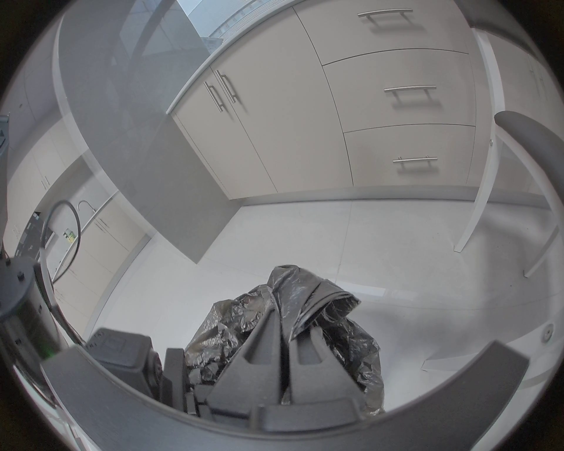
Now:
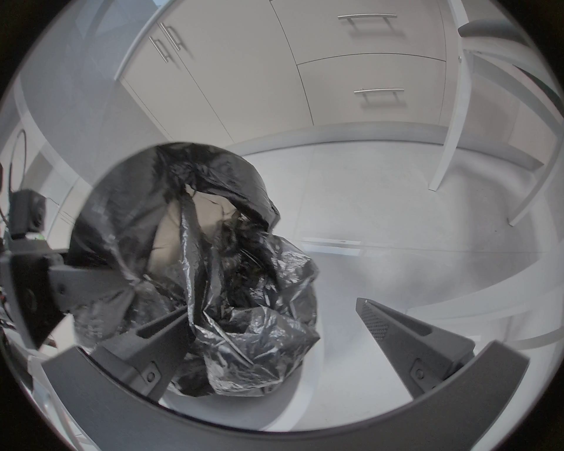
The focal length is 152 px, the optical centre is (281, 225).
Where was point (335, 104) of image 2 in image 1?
[375, 169]
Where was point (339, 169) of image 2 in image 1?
[375, 229]
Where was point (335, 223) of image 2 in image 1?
[370, 282]
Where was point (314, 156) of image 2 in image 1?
[352, 212]
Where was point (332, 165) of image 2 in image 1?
[369, 223]
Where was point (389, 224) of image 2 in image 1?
[416, 285]
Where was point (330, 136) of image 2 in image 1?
[367, 194]
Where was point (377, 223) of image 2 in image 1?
[406, 284]
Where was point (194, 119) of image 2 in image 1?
[243, 167]
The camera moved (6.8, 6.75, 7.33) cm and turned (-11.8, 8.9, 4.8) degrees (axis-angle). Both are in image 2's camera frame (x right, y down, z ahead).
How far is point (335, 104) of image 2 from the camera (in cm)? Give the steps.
Match in image 1: (375, 169)
Lens distortion: too large to triangulate
Depth by eye ≈ 40.1 cm
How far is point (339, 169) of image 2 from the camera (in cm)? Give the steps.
Match in image 1: (375, 229)
Lens distortion: too large to triangulate
Depth by eye ≈ 49.1 cm
